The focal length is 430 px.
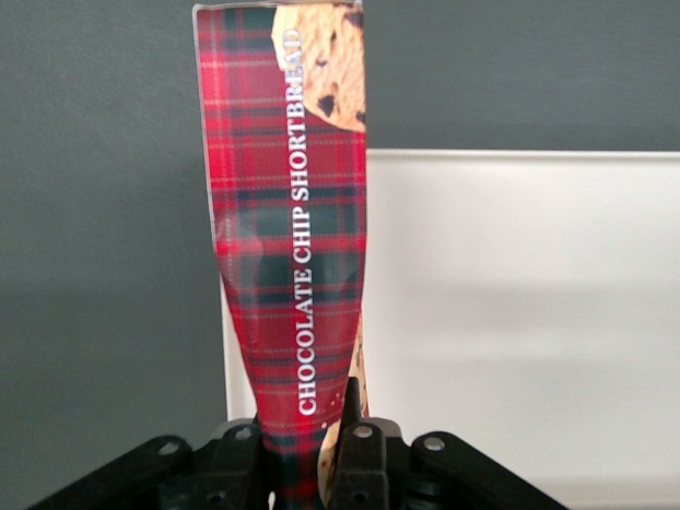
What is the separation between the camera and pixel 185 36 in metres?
0.274

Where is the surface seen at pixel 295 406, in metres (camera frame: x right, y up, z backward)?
(-0.012, -0.040, -0.112)

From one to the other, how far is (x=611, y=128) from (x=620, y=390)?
0.650 feet

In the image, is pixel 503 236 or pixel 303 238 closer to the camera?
pixel 303 238

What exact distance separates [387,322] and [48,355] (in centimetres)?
24.7

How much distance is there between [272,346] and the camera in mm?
110

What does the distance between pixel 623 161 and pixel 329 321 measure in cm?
29.0

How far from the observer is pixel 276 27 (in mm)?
99

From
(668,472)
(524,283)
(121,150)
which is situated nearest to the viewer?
(121,150)

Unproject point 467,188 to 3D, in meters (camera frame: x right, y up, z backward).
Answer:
(0.089, 0.047, -0.297)

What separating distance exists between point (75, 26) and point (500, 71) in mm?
278

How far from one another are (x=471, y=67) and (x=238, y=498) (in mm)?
288

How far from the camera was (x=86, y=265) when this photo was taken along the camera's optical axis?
29.6 centimetres

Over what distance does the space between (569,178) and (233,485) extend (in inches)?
11.72

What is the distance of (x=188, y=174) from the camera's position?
0.947 ft

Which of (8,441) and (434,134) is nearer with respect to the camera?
(434,134)

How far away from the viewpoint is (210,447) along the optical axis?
11.3cm

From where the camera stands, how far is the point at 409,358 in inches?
12.42

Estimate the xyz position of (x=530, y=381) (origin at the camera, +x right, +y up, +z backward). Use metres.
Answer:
(0.146, -0.097, -0.322)

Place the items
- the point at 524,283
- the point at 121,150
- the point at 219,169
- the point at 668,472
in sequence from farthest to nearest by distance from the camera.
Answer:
the point at 668,472, the point at 524,283, the point at 121,150, the point at 219,169

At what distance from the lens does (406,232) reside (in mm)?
300

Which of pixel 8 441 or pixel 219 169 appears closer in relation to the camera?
pixel 219 169

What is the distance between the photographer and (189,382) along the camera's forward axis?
313 millimetres
